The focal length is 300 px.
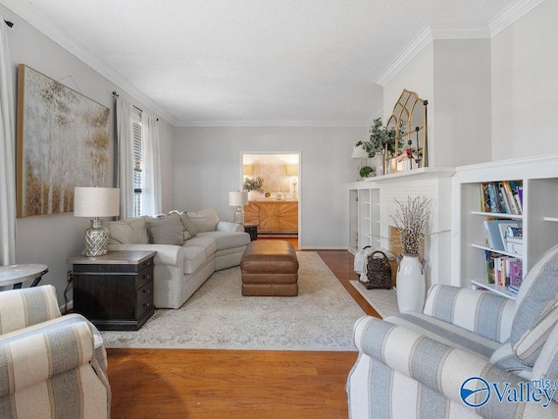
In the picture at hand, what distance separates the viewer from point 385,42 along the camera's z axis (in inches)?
125

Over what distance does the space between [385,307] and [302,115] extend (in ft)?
13.5

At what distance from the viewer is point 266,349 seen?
92.0 inches

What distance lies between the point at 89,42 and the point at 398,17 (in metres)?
3.08

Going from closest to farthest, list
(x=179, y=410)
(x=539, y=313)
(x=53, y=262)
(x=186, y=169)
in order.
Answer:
(x=539, y=313)
(x=179, y=410)
(x=53, y=262)
(x=186, y=169)

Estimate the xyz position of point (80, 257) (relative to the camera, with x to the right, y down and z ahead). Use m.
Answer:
(-1.81, 0.44, 2.64)

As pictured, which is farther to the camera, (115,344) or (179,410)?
(115,344)

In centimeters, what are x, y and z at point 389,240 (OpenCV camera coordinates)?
(148, 42, 409)

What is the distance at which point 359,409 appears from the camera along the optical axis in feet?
4.62

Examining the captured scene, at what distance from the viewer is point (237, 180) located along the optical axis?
6.60m

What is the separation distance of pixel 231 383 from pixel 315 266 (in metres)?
3.27

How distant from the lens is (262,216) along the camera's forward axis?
8876mm

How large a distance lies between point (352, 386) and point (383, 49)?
10.9 feet

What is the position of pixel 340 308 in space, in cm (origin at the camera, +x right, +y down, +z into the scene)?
(65, 105, 319)

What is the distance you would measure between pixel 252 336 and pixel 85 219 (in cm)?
243

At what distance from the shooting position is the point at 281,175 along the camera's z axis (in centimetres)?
970

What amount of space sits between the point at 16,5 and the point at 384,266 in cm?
448

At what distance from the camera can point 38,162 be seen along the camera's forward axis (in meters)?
2.57

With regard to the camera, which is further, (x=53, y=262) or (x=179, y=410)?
(x=53, y=262)

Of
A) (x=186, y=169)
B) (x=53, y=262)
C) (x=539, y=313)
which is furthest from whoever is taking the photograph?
(x=186, y=169)

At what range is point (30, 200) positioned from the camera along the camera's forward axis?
8.23 ft

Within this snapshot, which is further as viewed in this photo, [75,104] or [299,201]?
[299,201]

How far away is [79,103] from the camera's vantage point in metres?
3.14
